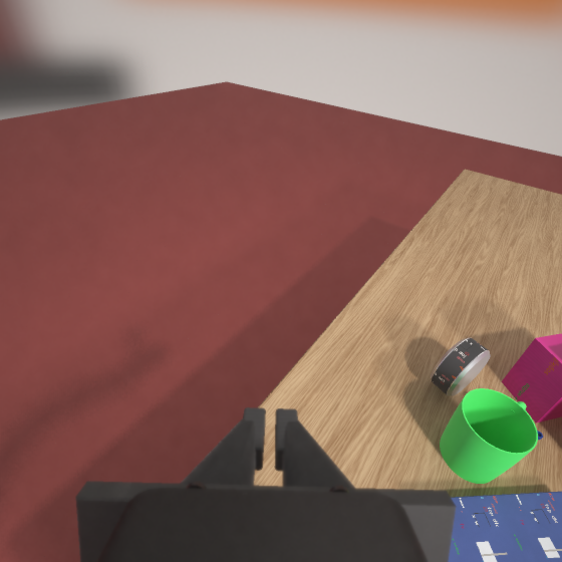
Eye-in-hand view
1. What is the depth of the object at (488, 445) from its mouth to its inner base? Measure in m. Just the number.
0.084
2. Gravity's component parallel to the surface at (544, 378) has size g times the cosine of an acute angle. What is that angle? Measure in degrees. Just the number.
0
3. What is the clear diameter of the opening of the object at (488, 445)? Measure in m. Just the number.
0.075
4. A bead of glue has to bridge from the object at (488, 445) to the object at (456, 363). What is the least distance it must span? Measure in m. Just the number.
0.031
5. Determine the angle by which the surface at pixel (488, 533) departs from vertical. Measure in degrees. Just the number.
90
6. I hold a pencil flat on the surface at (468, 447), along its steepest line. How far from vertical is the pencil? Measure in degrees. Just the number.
2
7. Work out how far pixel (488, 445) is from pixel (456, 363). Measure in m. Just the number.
0.117
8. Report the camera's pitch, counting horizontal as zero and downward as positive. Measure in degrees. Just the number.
39
